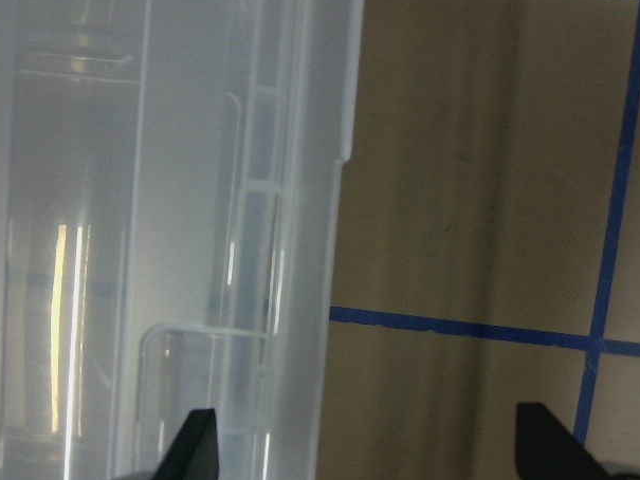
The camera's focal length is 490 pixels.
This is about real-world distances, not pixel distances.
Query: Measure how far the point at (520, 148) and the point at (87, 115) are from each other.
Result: Straight line: 28.2cm.
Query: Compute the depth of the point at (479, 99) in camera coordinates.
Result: Around 32.2cm.
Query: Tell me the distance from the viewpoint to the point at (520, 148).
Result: 32.5cm.
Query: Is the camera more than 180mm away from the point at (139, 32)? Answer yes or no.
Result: yes
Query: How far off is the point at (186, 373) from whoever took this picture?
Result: Roughly 32.9cm from the viewpoint.
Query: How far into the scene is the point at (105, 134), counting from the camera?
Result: Roughly 31.5cm.
